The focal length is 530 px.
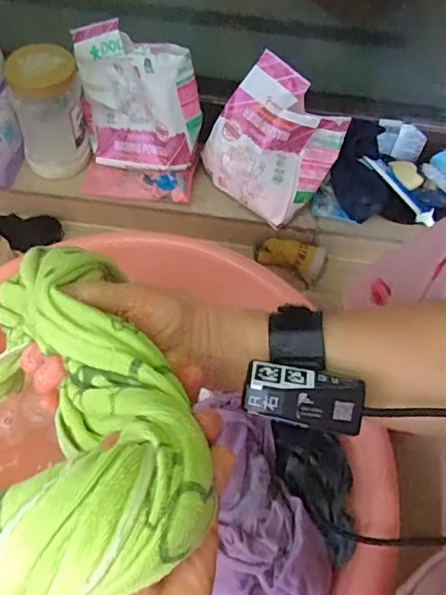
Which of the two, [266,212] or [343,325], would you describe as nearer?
[343,325]

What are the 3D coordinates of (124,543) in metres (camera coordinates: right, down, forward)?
(-0.039, 0.097, 0.215)

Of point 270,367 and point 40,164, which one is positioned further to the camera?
point 40,164

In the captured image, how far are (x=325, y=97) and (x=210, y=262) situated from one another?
40.0 cm

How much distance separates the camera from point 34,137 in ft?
2.42

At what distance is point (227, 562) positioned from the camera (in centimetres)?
45.6

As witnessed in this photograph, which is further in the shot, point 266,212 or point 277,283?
point 266,212

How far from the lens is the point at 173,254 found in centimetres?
61.6

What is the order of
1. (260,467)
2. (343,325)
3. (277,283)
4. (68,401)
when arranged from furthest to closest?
(277,283) > (260,467) > (343,325) > (68,401)

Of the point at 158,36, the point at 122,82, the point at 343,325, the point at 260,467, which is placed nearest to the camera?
the point at 343,325

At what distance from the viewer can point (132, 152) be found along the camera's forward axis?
778 mm

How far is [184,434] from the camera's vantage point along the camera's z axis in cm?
25.5

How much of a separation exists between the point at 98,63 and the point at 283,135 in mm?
282

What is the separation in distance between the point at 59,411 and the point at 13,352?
0.08 metres

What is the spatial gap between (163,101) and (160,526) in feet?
1.94

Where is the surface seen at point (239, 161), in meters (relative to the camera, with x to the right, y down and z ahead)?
(0.023, -0.195, 0.741)

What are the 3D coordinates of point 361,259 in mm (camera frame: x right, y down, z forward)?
(217, -62, 844)

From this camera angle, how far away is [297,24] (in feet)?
3.39

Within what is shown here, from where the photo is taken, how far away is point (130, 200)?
2.594 ft

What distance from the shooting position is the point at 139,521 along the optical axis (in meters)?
0.22

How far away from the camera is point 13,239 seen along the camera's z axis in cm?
78.6

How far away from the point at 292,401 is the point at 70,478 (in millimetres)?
136

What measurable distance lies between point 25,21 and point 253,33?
1.639 feet
